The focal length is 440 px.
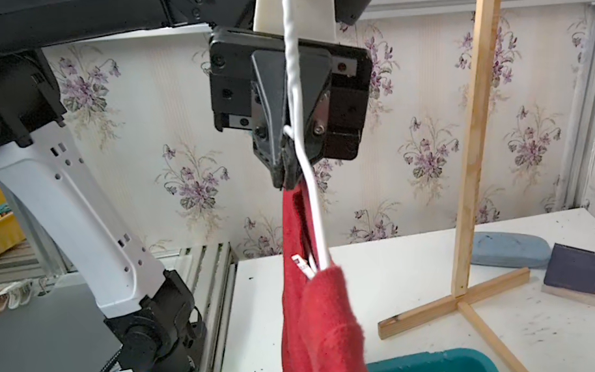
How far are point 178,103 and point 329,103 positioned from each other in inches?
21.29

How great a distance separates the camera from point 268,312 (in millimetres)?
704

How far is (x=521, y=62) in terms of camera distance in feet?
2.507

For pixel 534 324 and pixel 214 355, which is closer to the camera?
pixel 534 324

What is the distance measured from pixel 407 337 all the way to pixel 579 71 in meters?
0.583

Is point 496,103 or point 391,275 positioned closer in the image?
point 391,275

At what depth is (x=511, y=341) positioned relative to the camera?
1.852 feet

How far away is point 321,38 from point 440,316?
0.477 m

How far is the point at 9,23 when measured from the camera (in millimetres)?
395

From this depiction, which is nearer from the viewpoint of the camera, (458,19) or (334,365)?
(334,365)

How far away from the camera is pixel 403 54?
0.761 m

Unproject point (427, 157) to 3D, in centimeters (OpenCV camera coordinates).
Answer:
(26.0, -5.2, 83.8)

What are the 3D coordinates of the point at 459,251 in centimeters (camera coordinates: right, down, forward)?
(23.1, 8.6, 58.5)

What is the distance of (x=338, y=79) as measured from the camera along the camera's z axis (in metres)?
0.296

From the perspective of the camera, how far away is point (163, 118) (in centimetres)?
80.0

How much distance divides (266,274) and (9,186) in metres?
0.407

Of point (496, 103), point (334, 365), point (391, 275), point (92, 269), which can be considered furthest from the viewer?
point (496, 103)

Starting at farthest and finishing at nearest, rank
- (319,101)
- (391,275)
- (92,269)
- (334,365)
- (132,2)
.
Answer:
1. (391,275)
2. (92,269)
3. (132,2)
4. (319,101)
5. (334,365)

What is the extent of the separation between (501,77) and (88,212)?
2.254ft

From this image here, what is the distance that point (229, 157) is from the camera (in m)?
0.830

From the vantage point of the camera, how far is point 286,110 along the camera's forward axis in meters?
0.252

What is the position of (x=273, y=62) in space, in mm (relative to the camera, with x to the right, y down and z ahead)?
(-11, -66, 268)

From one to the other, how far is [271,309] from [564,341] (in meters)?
0.444
